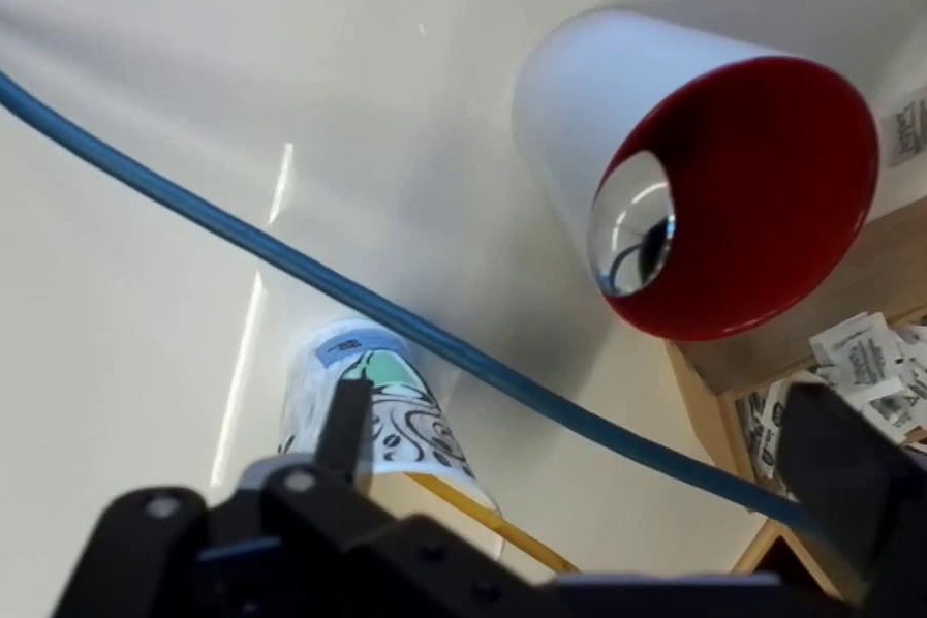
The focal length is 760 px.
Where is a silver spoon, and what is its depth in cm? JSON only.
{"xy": [631, 219], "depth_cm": 20.9}
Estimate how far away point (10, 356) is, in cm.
32.7
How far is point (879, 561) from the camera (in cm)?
9.2
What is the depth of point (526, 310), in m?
0.37
